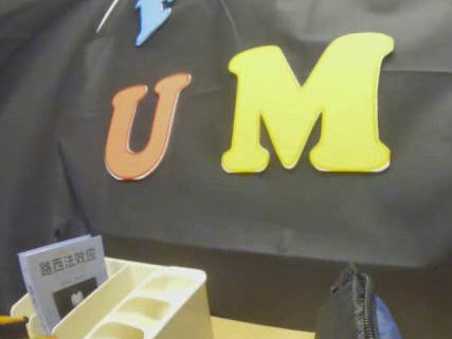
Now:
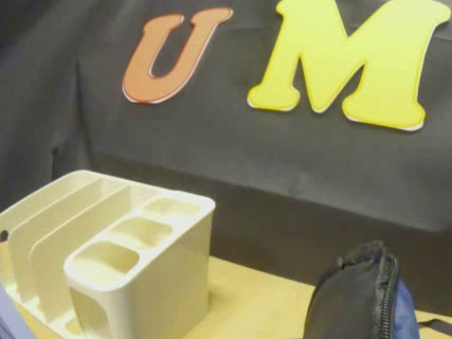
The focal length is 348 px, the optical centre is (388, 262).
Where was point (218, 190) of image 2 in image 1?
[212, 257]
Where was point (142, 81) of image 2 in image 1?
[122, 157]
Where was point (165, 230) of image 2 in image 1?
[165, 305]
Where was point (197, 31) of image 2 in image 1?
[162, 100]
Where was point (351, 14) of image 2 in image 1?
[300, 62]
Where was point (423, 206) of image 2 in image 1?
[407, 241]
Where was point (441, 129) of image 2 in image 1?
[408, 163]
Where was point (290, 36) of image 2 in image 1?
[247, 95]
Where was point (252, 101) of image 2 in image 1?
[226, 166]
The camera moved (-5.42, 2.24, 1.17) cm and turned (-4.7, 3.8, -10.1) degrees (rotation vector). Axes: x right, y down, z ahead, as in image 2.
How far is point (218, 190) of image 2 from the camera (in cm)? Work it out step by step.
Match in image 1: (212, 257)
Lens distortion: too large to triangulate
Depth ≈ 61.4 cm
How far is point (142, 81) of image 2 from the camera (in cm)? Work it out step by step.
Match in image 1: (122, 157)
Lens distortion: too large to triangulate
Depth ≈ 56.1 cm
